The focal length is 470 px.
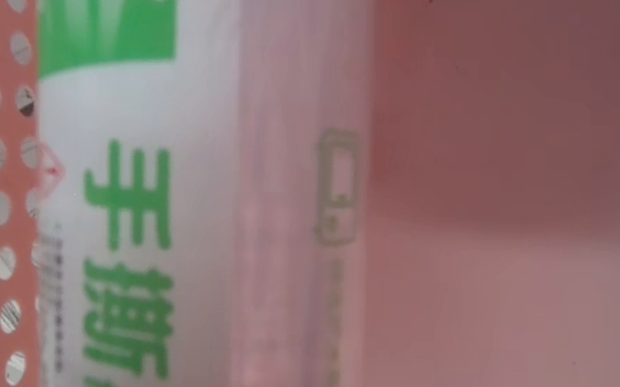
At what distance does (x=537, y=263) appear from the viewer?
16.3 centimetres

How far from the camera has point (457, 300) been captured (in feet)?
0.54

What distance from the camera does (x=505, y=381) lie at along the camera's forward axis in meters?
0.17

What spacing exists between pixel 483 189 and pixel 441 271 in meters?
0.03

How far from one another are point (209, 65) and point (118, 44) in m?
0.01

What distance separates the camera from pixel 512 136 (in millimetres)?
161

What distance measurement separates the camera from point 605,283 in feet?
0.53

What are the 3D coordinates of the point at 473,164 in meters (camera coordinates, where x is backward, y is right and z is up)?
(-0.162, 0.047, 0.008)

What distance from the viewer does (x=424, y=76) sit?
0.531 feet

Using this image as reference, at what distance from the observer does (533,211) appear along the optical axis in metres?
0.16

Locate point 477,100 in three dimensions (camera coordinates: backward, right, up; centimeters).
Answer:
(-16.1, 4.8, 2.6)

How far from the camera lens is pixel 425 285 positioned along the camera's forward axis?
165mm

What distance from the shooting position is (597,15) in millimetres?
159

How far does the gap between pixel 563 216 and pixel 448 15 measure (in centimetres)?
6.6

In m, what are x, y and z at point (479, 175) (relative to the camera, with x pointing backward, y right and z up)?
(-0.162, 0.049, 0.004)
